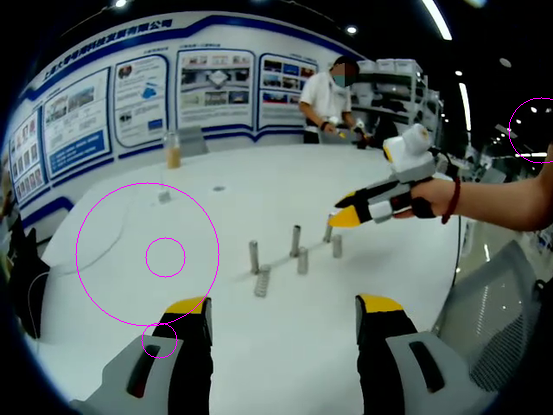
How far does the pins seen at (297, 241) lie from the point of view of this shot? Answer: 28.5 cm
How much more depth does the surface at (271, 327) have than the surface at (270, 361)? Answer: 4.0 cm
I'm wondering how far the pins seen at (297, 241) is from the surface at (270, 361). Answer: 18.3 cm
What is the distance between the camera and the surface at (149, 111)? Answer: 140.4 cm
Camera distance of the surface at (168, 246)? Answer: 30.4 cm
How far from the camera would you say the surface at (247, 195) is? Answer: 50.5 cm
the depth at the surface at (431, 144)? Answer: 17.0 cm
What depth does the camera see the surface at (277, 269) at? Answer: 27.7 cm
